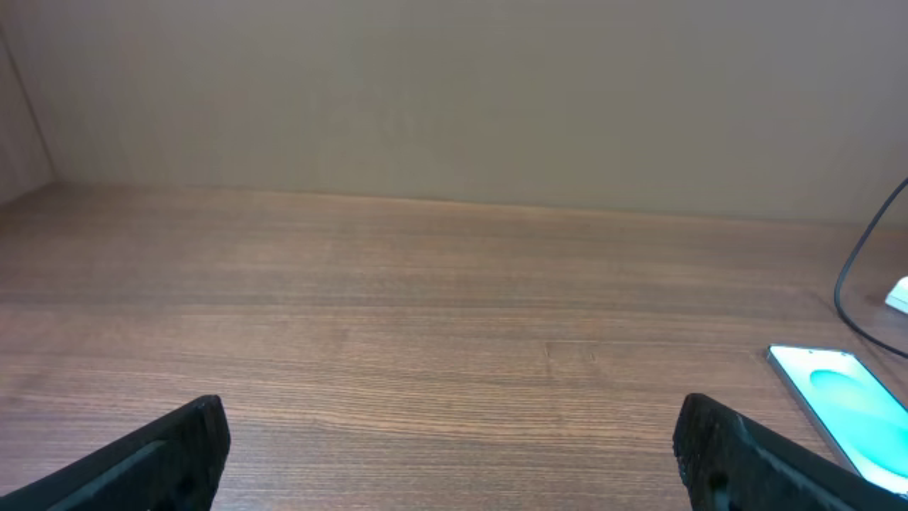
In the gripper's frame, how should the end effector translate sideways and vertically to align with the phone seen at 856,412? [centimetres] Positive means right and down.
28.9, 17.2
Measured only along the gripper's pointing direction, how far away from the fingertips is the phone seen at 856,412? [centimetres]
17.5
